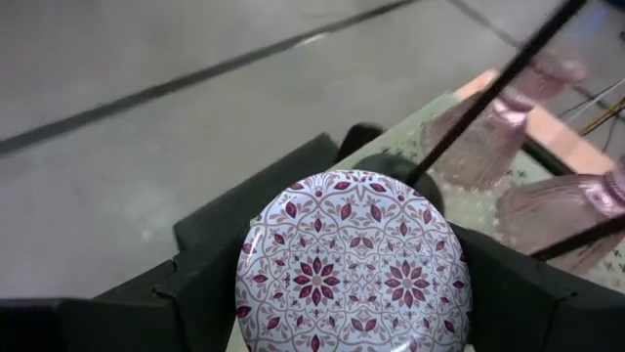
Prompt: Tell which is farther away: the small round patterned tin at (x=354, y=264) or the point at (x=126, y=264).
Response: the point at (x=126, y=264)

Prompt: Depth-wise, which is further back, the point at (x=138, y=260) or the point at (x=410, y=44)?
Response: The point at (x=410, y=44) is the farther one.

Prompt: Depth check: which is nearer the camera, the point at (x=235, y=65) or the point at (x=303, y=276)?
Response: The point at (x=303, y=276) is nearer the lens.

Prompt: Estimate depth: the point at (x=216, y=56).
Response: Somewhere near 1.652 m.

Prompt: From the camera's point of view, is the point at (x=65, y=200) more than 0.7 m away? (yes/no)
Response: Yes.

Prompt: Please determine how far apart the point at (x=126, y=264) and the small round patterned tin at (x=354, y=264) are.
Response: They're about 1.140 m apart.

